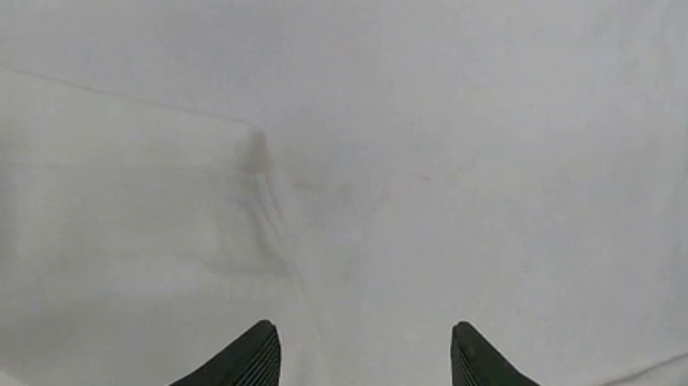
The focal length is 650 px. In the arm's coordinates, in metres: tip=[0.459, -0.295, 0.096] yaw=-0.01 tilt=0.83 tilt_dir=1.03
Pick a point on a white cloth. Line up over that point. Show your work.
White cloth: at (66, 246)
Where the gripper would land: (261, 277)
Gap right in the image ~ -0.057 m
Gap up in the image ~ 0.015 m
Image right, in the arm's axes = (cos(yaw), sin(yaw)) = (cos(-0.01), sin(-0.01)) = (1.000, -0.010)
Image up, in the arm's axes = (-sin(yaw), cos(yaw)) = (0.010, 1.000)
Move = gap right * image right + gap up * image up = -0.057 * (1.000, -0.010) + 0.015 * (0.010, 1.000) = (-0.057, 0.016) m
Goal = tip + move = (0.459, -0.295) + (-0.057, 0.016) = (0.402, -0.279) m
Length of the move = sqrt((-0.057)**2 + 0.016**2) = 0.059 m
Lined up before the move (within 0.02 m)? 0.059 >= 0.02, so no
